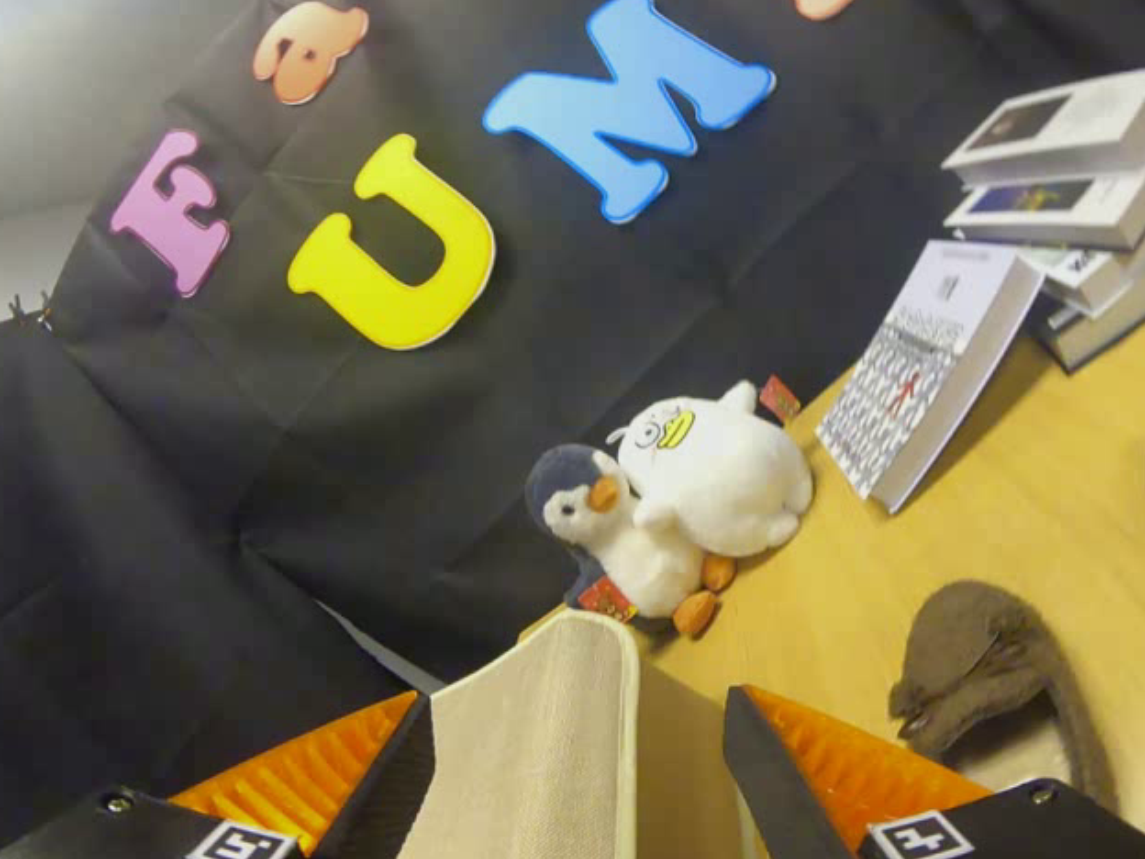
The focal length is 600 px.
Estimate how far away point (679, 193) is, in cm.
75.8
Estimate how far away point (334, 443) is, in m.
0.957
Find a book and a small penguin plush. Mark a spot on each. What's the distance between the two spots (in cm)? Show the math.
Book: pixel (966, 296), depth ≈ 40.1 cm
Small penguin plush: pixel (720, 474), depth ≈ 53.3 cm
Offset across the image ≈ 25.3 cm
Depth offset = 53.3 − 40.1 = 13.2 cm
Total distance = √(offset across the image² + depth offset²) = √(25.3² + 13.2²) = 28.5 cm
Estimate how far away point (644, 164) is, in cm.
74.8
